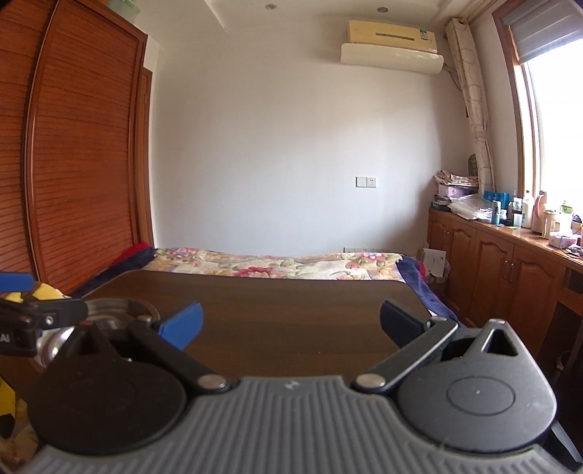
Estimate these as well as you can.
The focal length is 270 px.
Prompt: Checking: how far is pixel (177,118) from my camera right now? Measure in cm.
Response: Approximately 206.5 cm.

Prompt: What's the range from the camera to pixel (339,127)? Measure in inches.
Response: Approximately 78.9 in.

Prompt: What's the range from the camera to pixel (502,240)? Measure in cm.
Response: Approximately 110.7 cm.

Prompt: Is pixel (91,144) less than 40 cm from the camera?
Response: No.

